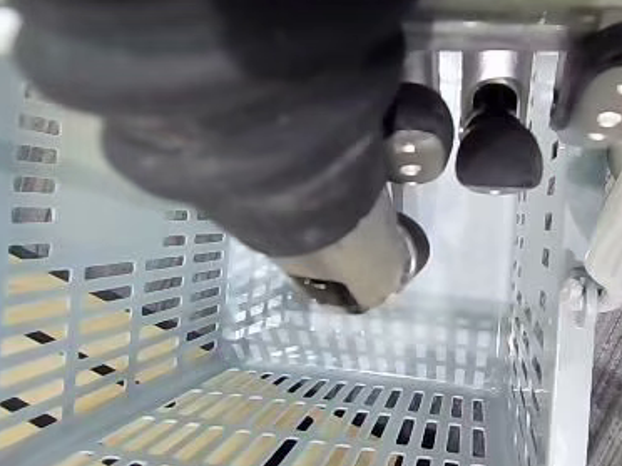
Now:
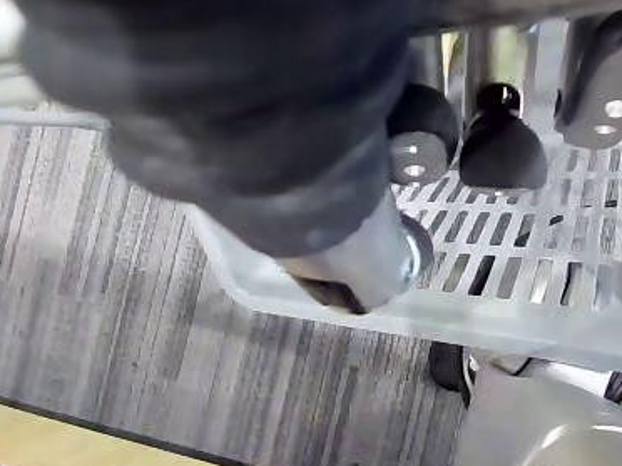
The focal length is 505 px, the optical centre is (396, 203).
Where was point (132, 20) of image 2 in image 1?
on the gripper
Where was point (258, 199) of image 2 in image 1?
on the gripper
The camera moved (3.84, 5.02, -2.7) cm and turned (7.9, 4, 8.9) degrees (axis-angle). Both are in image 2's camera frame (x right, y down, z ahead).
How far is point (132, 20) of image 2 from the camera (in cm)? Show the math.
Same point in image 1: it moves with the camera, so can't triangulate
Depth ≈ 5.0 cm
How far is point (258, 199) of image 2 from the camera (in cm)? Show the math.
Same point in image 1: it moves with the camera, so can't triangulate
Depth ≈ 7.2 cm
